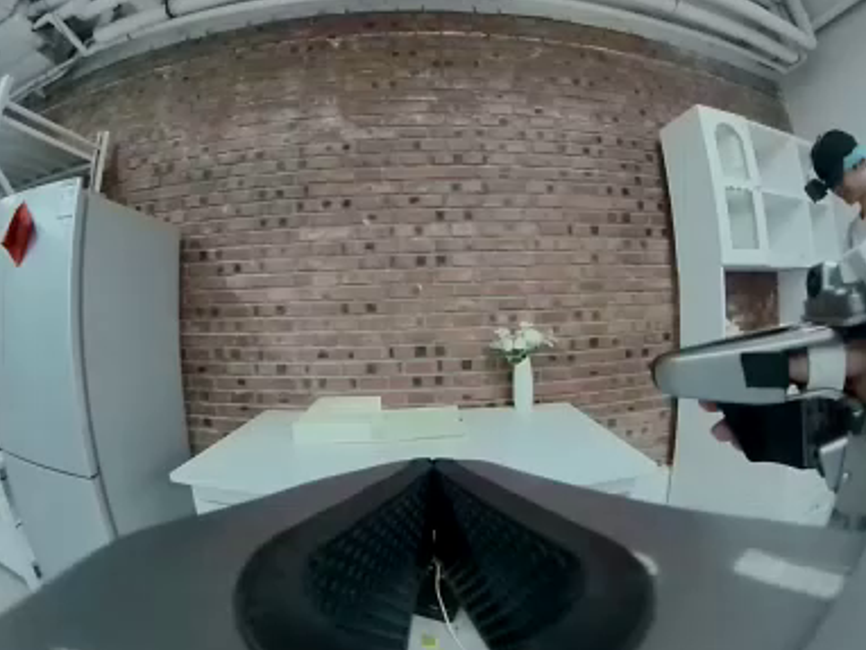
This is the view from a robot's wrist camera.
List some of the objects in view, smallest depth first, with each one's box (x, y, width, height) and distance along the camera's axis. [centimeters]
1. white flower bouquet: [490, 319, 65, 46]; 120.5 cm
2. white vase: [512, 358, 23, 54]; 126.3 cm

